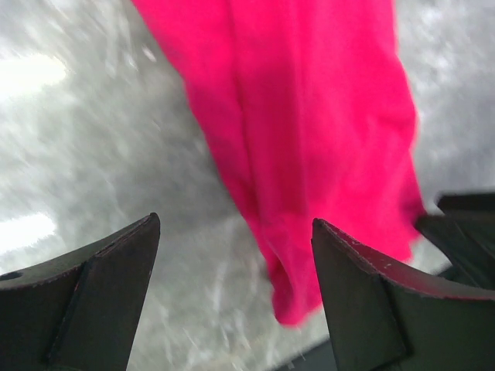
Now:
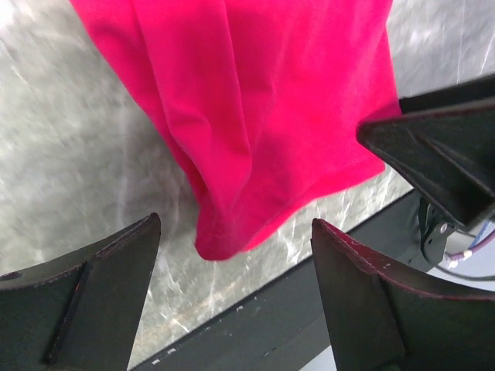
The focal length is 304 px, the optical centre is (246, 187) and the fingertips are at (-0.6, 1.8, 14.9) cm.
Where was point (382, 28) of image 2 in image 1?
[410, 158]
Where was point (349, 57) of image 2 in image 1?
[385, 179]
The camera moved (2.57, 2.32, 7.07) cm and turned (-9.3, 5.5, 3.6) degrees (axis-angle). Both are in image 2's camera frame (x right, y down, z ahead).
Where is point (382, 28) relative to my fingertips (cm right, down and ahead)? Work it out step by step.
In image 1: (410, 158)
Lens distortion: small
Corrected for the turn = (410, 158) rotated by (9.3, -5.5, -3.6) degrees = (375, 100)
Disparity in y = 100 − 28 = 72 px
Pixels from centre = 100 − 187 = -87 px
Depth = (focal length × move down − pixels from centre × move ahead) ÷ disparity = (304 × 2.32 − (-87) × 7.07) ÷ 72 = (705.28 − (-615.09)) ÷ 72 = 1320.37 ÷ 72 = 18.3 cm
Right of the camera ≈ 8.3 cm
Down from the camera ≈ -9.7 cm
Offset = (right, down, depth) − fingertips = (8.3, -9.7, 18.3) − (-0.6, 1.8, 14.9) = (8.9, -11.5, 3.4) cm
Is that point where the fingertips would close? no
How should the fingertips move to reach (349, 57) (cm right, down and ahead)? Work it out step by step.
In image 1: (385, 179)
Lens distortion: small
Corrected for the turn = (385, 179) rotated by (9.3, -5.5, -3.6) degrees = (351, 122)
Disparity in y = 122 − 57 = 65 px
Pixels from centre = 122 − 187 = -65 px
Depth = (focal length × move down − pixels from centre × move ahead) ÷ disparity = (304 × 2.32 − (-65) × 7.07) ÷ 65 = (705.28 − (-459.55)) ÷ 65 = 1164.83 ÷ 65 = 17.9 cm
Right of the camera = (x − centre x) × depth ÷ focal length = (349 − 246) × 17.9 ÷ 304 = 6.1 cm
Down from the camera = (y − centre y) × depth ÷ focal length = (57 − 187) × 17.9 ÷ 304 = -7.7 cm
Offset = (right, down, depth) − fingertips = (6.1, -7.7, 17.9) − (-0.6, 1.8, 14.9) = (6.7, -9.5, 3.0) cm
Is that point where the fingertips would close? no
